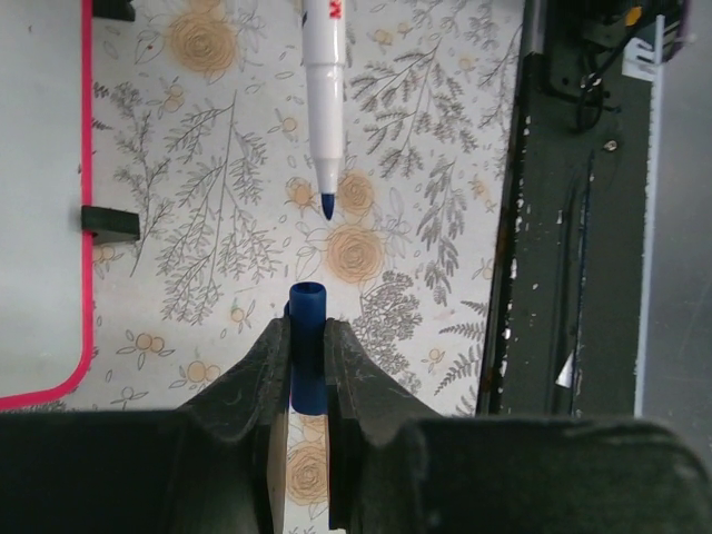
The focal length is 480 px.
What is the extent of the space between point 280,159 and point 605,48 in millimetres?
285

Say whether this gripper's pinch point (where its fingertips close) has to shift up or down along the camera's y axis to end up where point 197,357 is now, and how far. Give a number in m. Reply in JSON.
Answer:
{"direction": "down", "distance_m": 0.036}

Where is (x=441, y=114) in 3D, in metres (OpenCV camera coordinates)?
(0.062, -0.113, 0.361)

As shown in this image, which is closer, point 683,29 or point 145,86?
point 145,86

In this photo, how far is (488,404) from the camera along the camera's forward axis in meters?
0.351

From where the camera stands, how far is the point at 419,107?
0.356 meters

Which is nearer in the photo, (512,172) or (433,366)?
(433,366)

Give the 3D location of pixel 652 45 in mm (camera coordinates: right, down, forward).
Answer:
(256, -192, 433)

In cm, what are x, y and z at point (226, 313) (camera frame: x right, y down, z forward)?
(-8.3, 2.9, 29.8)

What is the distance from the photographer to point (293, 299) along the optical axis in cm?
13.8

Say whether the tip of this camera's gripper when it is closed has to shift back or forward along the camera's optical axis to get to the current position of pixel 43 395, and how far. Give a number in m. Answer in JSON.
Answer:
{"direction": "forward", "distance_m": 0.070}

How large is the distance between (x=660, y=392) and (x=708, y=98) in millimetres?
264

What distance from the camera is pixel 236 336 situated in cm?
29.8

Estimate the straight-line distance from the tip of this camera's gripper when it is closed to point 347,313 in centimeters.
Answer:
17.6

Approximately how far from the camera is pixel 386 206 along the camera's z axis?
0.340 metres

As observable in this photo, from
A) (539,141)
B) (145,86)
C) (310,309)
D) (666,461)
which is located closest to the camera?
(666,461)

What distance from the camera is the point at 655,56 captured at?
0.432m

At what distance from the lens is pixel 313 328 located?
13.4 centimetres

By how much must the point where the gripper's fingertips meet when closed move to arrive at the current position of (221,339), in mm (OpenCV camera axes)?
(-71, 26, 147)

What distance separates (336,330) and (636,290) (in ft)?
1.185

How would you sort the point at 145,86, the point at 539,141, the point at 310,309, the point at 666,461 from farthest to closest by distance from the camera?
the point at 539,141 → the point at 145,86 → the point at 310,309 → the point at 666,461

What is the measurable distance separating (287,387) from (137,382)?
0.229 metres

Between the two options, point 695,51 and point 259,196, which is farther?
point 695,51

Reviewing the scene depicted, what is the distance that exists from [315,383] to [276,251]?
18.7 centimetres

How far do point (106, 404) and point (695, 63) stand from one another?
548 mm

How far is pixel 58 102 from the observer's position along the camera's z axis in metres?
0.241

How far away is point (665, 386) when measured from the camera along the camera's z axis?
15.85 inches
